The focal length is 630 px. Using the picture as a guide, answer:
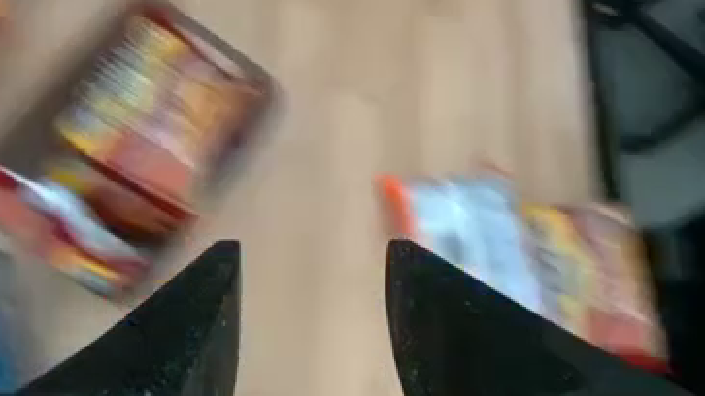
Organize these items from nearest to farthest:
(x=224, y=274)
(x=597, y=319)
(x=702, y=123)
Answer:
(x=224, y=274) < (x=597, y=319) < (x=702, y=123)

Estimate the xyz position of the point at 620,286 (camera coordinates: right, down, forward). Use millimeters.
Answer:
(224, 74, 584)

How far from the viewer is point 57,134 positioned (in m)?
0.39

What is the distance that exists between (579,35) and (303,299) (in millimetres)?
434

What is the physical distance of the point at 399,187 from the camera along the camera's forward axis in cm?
54.7

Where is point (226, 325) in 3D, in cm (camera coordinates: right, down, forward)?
(-1.7, 1.7, 8.2)

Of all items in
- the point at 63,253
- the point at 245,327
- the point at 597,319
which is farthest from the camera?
the point at 597,319

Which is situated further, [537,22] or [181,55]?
[537,22]

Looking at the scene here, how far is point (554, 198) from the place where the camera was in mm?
637

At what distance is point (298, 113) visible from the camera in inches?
21.48

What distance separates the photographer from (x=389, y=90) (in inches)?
23.28

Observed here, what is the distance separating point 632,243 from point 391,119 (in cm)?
23.8

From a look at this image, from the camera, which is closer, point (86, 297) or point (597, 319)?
point (86, 297)

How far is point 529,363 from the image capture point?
0.07 meters

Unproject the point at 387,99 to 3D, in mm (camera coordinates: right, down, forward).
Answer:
(30, -91, 588)

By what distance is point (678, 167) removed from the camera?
203.2 cm

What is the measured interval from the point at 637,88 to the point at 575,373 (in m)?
2.18

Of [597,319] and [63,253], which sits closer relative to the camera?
[63,253]

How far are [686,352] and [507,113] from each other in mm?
259

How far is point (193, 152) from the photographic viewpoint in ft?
1.40

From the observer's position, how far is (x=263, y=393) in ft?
1.56

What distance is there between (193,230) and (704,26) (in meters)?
2.15
